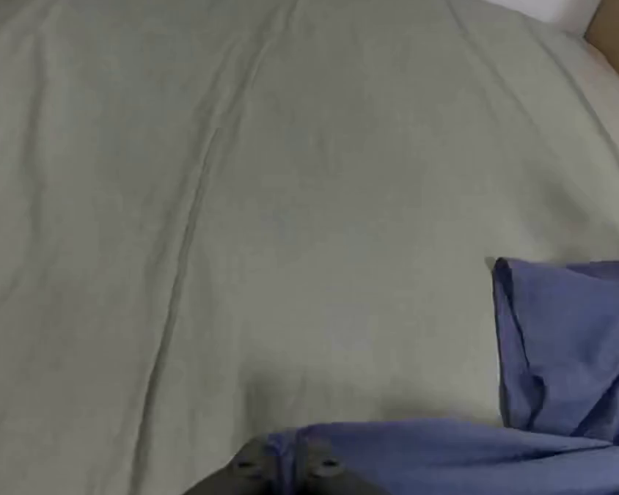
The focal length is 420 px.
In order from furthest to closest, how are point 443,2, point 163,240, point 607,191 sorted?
point 443,2 → point 607,191 → point 163,240

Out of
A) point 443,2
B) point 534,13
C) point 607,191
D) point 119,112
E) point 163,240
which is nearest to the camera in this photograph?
point 163,240

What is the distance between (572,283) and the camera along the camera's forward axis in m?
0.27

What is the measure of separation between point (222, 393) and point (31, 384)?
0.11m

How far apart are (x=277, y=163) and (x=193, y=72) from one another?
6.34 inches

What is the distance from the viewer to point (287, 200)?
0.30m

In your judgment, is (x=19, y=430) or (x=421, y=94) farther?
(x=421, y=94)

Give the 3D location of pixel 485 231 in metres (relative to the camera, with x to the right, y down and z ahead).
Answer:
(0.142, -0.014, 0.319)

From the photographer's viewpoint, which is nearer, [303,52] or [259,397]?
[259,397]

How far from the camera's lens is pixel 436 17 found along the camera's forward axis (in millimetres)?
633

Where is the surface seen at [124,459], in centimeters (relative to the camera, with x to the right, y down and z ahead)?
(-9.2, 10.6, 17.7)

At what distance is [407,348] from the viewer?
0.802 feet

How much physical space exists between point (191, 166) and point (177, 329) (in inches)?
5.34

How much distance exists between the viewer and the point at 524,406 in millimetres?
229

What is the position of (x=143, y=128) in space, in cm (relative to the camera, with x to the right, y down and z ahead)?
(-13.9, -10.2, 32.6)

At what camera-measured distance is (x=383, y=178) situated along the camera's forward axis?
13.14 inches

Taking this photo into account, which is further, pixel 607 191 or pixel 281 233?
pixel 607 191

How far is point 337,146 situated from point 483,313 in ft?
0.59

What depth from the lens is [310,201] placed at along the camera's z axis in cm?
30.4

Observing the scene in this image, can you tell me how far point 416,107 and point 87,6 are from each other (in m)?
0.48

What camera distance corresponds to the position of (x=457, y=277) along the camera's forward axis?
0.28 metres

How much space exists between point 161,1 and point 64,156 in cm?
35.4

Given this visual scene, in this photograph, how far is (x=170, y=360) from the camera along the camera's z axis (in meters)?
0.21
